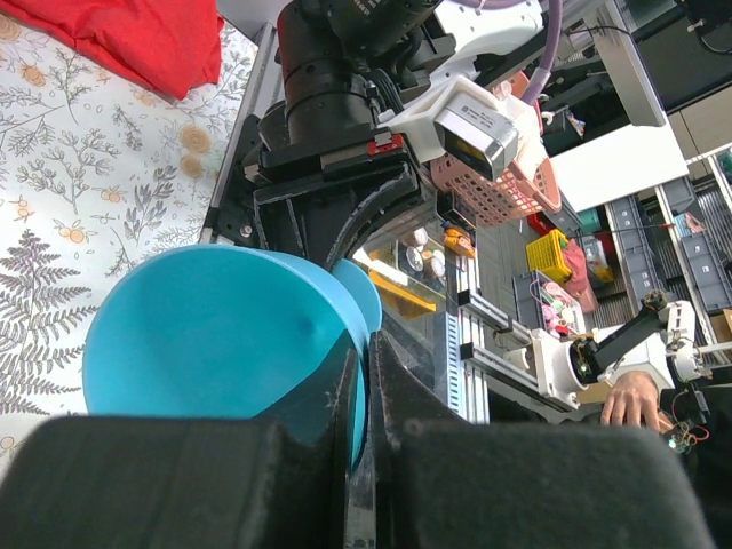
(1) in the picture how much farther away the spot at pixel x=436, y=211 is than the spot at pixel x=325, y=507
In centimetres, please.
Solution: Roughly 84 centimetres farther from the camera.
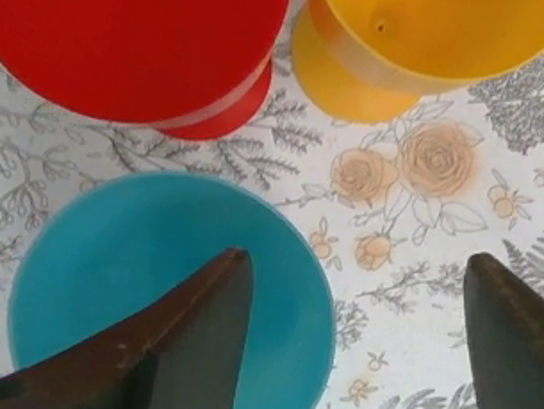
(2) in the picture how much farther away the spot at pixel x=116, y=304 is than the spot at pixel x=484, y=359
In centimetres, please.
Solution: Roughly 8 centimetres farther from the camera.
